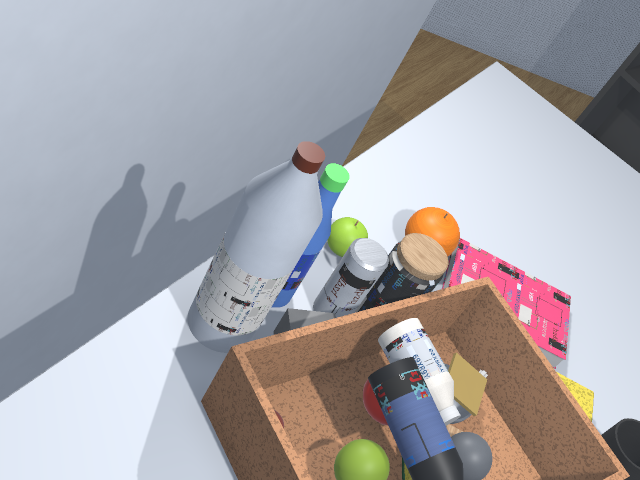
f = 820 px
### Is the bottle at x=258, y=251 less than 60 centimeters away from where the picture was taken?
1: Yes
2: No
2

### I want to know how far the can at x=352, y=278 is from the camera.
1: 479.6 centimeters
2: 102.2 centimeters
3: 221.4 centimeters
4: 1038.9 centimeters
2

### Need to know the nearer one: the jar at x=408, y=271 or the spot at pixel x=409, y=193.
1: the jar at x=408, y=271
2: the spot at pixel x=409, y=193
1

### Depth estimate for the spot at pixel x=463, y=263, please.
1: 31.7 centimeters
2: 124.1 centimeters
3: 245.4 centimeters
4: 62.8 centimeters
2

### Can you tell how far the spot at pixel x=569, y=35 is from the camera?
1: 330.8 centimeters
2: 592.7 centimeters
1

